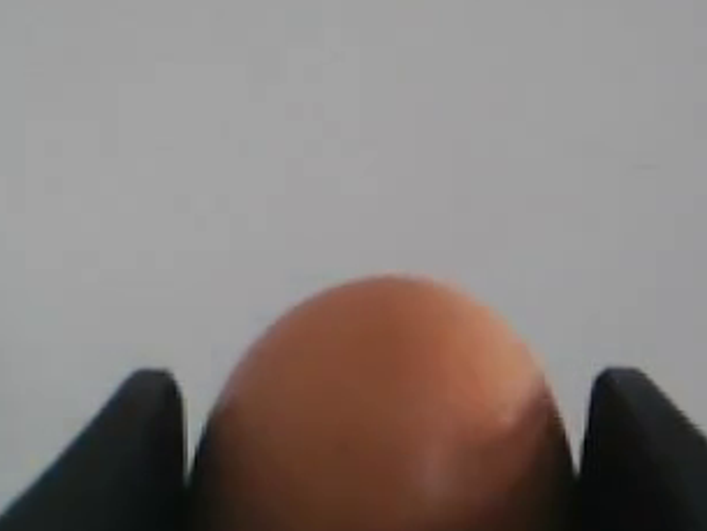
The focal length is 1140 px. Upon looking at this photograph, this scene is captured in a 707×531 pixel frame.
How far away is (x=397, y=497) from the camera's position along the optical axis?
0.102 meters

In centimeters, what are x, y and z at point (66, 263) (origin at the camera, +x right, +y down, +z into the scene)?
(-9.8, -0.1, 39.6)

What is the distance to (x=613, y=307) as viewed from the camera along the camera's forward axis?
433 mm

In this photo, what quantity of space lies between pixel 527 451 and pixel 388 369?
15mm

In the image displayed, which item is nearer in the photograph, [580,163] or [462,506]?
[462,506]

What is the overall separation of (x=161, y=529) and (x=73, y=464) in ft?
0.045

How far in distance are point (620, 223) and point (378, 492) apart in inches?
13.41

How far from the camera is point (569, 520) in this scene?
11.6 cm

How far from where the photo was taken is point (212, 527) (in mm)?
110

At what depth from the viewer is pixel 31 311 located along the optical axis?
0.399 meters

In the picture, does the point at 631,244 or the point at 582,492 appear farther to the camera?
the point at 631,244

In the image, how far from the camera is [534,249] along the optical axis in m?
0.423

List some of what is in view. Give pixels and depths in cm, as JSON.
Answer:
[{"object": "brown egg", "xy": [378, 508], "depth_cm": 10.2}]

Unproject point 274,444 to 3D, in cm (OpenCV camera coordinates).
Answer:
(-0.7, 1.6, 10.7)

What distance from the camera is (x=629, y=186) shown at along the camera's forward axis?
0.424 meters

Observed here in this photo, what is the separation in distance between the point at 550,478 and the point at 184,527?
3.6 centimetres

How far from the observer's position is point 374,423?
104mm
